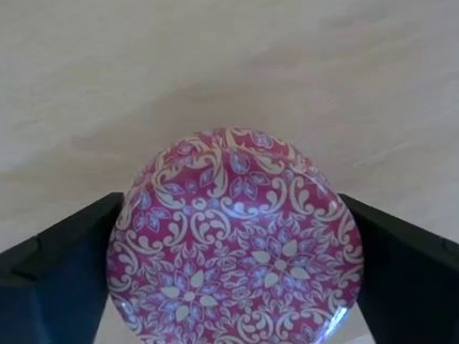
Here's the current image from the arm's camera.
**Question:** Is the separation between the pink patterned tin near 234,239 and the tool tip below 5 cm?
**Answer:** Yes.

